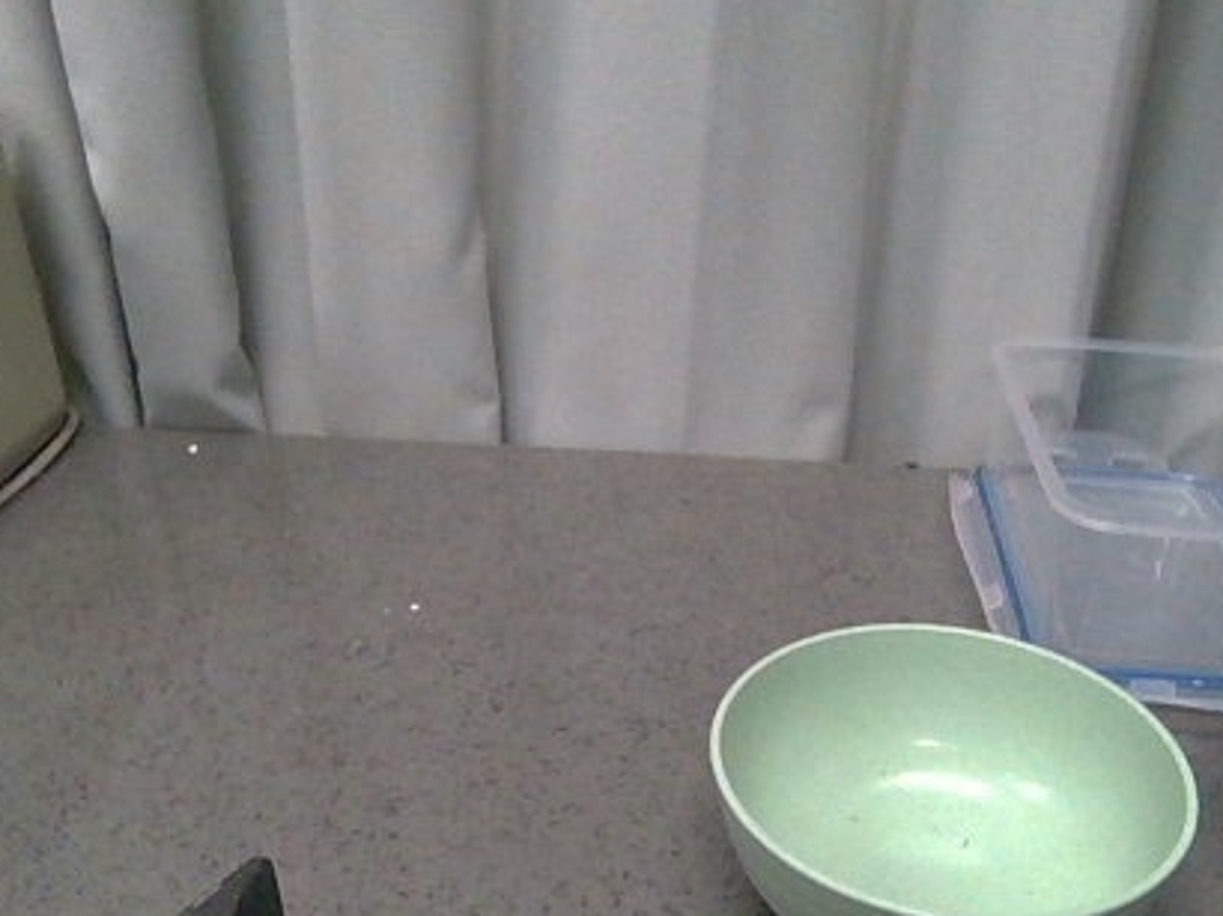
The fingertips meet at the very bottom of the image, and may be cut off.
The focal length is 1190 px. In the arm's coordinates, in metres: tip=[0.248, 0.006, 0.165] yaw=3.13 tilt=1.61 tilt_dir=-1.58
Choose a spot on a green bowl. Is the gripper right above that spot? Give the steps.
Green bowl: at (953, 804)
Spot straight below the gripper: below the image
Gap right in the image: about 0.088 m
Gap up in the image: about 0.241 m
Image right, in the arm's axes = (cos(yaw), sin(yaw)) = (cos(3.13), sin(3.13)) = (-1.000, 0.012)
Image up, in the arm's axes = (-sin(yaw), cos(yaw)) = (-0.012, -1.000)
Move = gap right * image right + gap up * image up = 0.088 * (-1.000, 0.012) + 0.241 * (-0.012, -1.000) = (-0.091, -0.240) m
Goal = tip + move = (0.248, 0.006) + (-0.091, -0.240) = (0.157, -0.234) m
Length of the move = sqrt((-0.091)^2 + (-0.240)^2) = 0.257 m
Lined up (within 0.02 m)? 0.257 >= 0.02, so no
